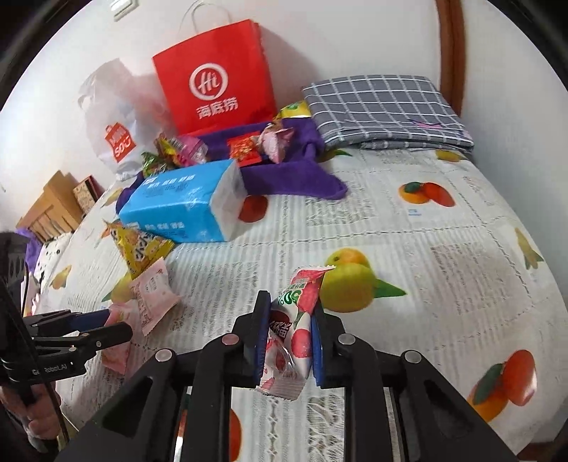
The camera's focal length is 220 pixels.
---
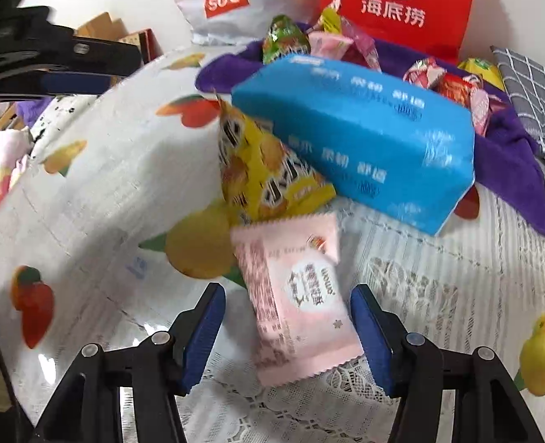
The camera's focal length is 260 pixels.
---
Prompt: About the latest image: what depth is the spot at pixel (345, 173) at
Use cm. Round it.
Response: 15

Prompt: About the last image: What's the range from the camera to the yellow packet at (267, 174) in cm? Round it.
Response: 13

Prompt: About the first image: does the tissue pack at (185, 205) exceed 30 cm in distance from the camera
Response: No

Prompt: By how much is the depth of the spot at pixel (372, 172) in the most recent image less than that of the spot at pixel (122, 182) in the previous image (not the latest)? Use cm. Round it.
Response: 32

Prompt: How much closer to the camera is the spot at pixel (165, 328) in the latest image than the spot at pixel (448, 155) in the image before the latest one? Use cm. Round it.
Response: 18

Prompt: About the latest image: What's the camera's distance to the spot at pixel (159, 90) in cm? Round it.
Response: 29

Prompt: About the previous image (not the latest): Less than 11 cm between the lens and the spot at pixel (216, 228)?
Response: No

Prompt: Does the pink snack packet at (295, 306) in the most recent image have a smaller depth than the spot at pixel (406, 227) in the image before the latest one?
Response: Yes

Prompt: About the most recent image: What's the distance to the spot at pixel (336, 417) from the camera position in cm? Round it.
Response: 9

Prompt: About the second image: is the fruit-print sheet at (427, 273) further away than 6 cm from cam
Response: Yes

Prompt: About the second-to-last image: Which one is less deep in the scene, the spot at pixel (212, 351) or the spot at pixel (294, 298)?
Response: spot at pixel (212, 351)

